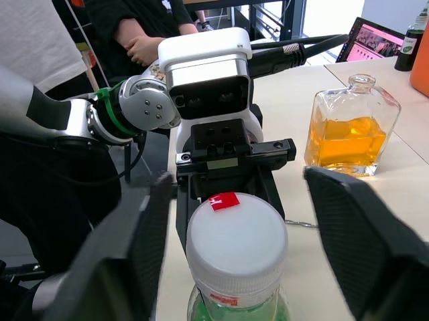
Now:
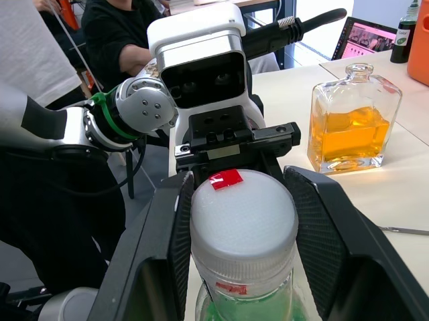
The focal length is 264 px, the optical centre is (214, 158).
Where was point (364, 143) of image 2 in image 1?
[360, 152]
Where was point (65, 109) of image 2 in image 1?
[69, 100]
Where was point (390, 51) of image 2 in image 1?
[395, 57]
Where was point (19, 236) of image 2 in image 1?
[18, 215]
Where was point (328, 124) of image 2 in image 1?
[326, 131]
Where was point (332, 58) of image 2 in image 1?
[338, 58]
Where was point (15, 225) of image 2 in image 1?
[14, 204]
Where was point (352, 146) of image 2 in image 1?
[349, 153]
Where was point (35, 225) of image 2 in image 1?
[34, 205]
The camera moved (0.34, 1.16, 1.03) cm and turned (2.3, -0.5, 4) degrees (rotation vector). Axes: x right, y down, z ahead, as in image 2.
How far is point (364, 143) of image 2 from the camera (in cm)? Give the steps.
In image 1: (360, 152)
Lens distortion: small
Corrected for the turn = (360, 152) rotated by (-2.3, 0.5, -4) degrees = (362, 152)
Disparity in y = 152 − 143 = 9 px, too small to triangulate
Estimated depth ≈ 34.3 cm
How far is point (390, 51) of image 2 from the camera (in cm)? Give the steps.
In image 1: (395, 57)
Lens distortion: small
Corrected for the turn = (395, 57) rotated by (-2.3, 0.5, -4) degrees = (389, 56)
Disparity in y = 56 − 51 = 5 px, too small to triangulate
Estimated depth ≈ 67.5 cm
